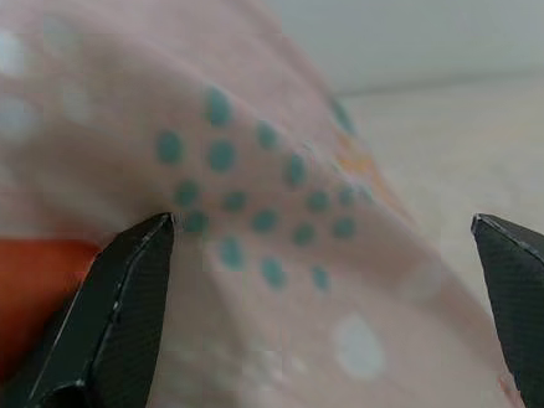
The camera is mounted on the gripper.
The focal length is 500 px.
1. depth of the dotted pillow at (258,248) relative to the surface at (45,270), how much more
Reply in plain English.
Just about 1.4 in.
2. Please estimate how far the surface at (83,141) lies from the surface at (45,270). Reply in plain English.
Around 0.9 in, point to point.
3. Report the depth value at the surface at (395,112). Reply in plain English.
The camera is 35.6 in from the surface at (395,112).
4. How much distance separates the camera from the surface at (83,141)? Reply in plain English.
Maybe 3.6 in.
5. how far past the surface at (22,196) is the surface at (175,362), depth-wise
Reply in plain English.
It's 0.8 in deeper.
